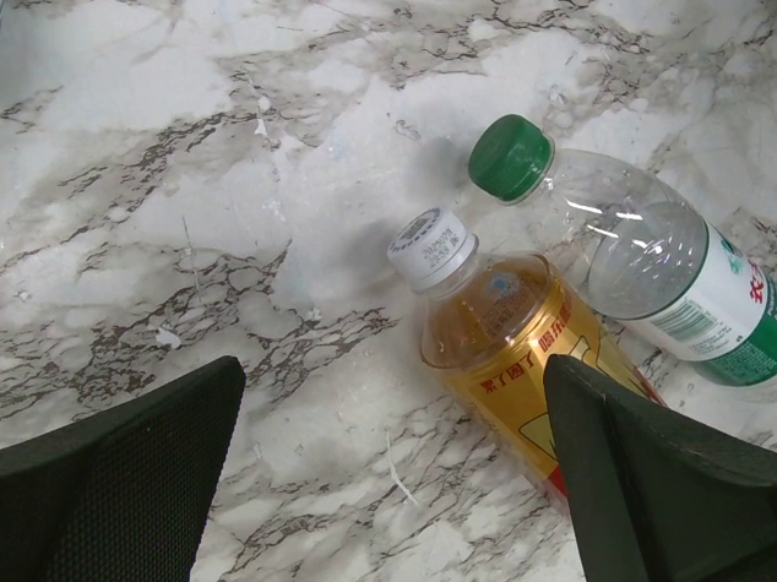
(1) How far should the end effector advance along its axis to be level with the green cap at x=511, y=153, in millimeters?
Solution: 92 mm
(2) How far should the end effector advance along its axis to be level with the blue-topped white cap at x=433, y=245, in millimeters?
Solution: 55 mm
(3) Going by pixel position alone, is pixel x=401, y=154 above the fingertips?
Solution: yes
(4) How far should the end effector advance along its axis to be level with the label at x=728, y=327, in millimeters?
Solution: 64 mm
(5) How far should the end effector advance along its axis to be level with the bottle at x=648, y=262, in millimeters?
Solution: 85 mm
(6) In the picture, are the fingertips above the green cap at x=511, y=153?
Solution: no
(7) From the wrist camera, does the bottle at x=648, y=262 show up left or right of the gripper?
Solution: right
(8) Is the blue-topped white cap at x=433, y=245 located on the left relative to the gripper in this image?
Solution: no
